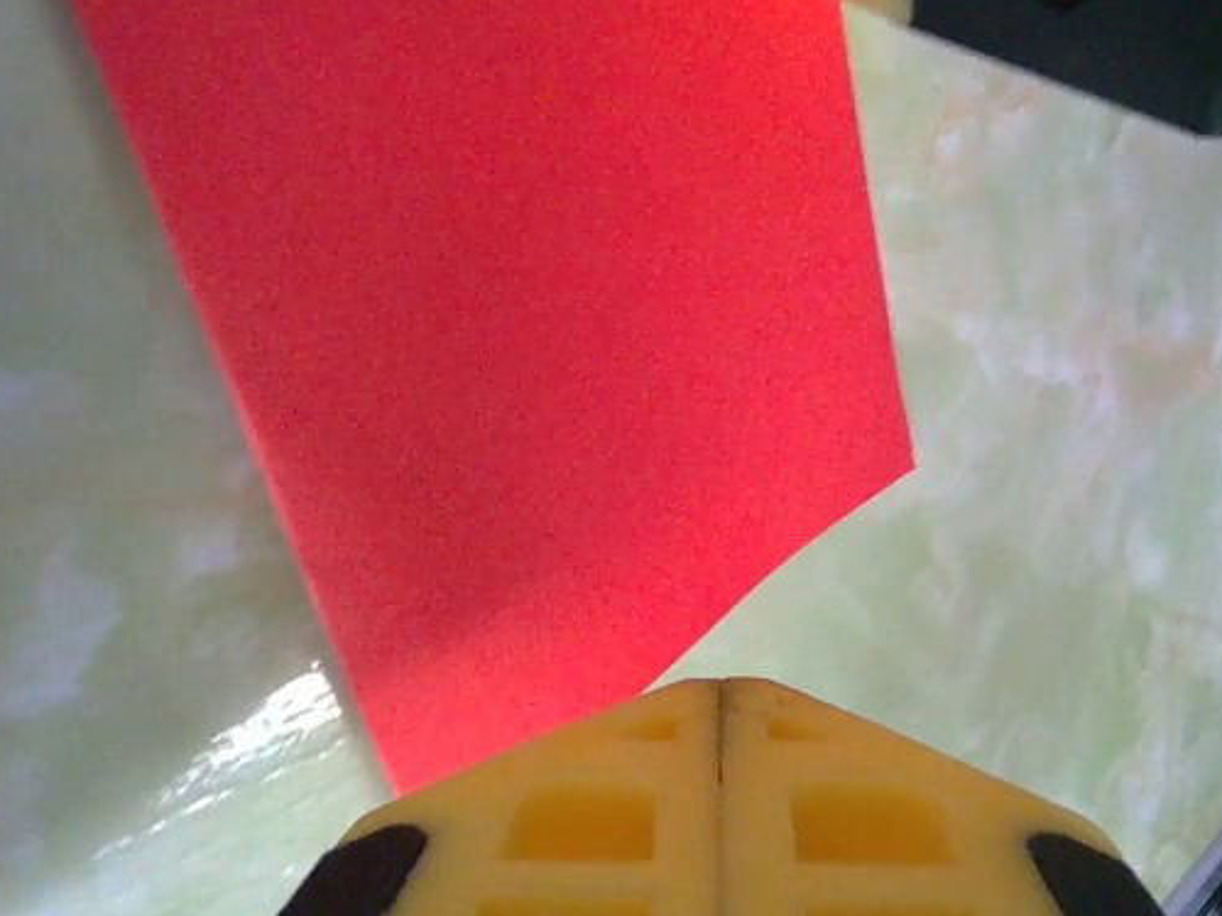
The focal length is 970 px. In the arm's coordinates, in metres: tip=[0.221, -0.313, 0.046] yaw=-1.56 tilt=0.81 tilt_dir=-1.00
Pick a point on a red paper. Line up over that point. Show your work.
Red paper: at (500, 155)
Where the gripper would land: (540, 581)
Error right in the image ≈ -0.005 m
Error up in the image ≈ 0.052 m
Image right, in the arm's axes = (cos(yaw), sin(yaw)) = (cos(-1.56), sin(-1.56)) = (0.011, -1.000)
Image up, in the arm's axes = (-sin(yaw), cos(yaw)) = (1.000, 0.011)
Move = error right × image right + error up × image up = -0.005 × (0.011, -1.000) + 0.052 × (1.000, 0.011) = (0.052, 0.006) m
Goal = tip + move = (0.221, -0.313) + (0.052, 0.006) = (0.273, -0.307) m
Length of the move = √(0.052² + 0.006²) = 0.052 m
Lined up before the move (within 0.02 m)? 0.052 ≥ 0.02, so no
